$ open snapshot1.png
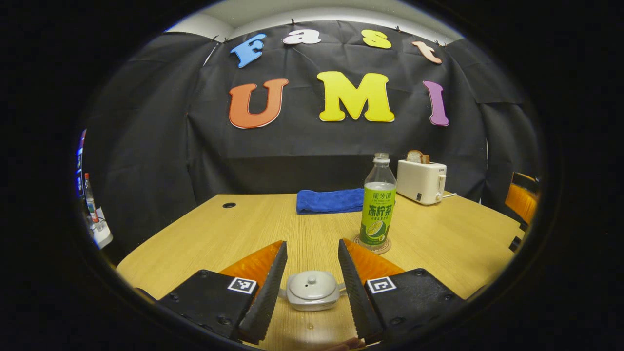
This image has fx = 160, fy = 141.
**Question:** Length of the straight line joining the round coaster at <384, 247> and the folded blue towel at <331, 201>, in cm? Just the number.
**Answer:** 27.2

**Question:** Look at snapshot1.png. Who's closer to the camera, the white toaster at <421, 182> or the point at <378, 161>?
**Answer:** point at <378, 161>

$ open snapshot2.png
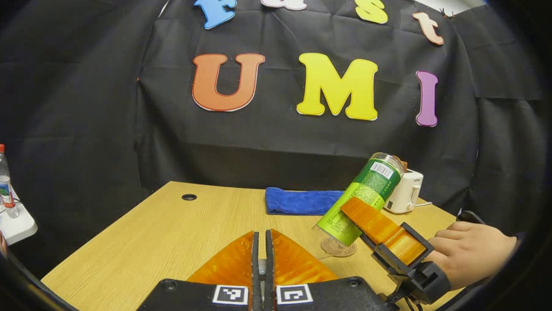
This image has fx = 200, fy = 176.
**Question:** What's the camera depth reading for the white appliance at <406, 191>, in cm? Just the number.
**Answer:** 52.5

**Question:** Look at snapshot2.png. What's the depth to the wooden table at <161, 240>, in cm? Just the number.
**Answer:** 34.1

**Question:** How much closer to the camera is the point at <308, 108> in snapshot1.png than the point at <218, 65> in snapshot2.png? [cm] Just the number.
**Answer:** 12.5

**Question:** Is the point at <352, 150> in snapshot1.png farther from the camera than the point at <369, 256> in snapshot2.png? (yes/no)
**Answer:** yes

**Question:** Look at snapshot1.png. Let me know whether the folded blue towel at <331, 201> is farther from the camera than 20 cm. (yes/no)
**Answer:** yes

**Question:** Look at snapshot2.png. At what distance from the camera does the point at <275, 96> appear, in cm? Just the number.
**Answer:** 72.4

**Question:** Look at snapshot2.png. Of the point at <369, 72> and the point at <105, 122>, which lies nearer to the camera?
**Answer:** point at <105, 122>

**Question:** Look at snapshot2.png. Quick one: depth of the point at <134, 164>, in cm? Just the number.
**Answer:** 70.6

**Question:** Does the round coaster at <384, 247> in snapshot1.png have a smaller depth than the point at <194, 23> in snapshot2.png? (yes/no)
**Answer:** yes

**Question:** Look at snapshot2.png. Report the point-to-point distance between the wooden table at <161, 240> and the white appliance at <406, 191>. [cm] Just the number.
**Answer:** 70.0

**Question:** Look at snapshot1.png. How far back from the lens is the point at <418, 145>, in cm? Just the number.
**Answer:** 58.0

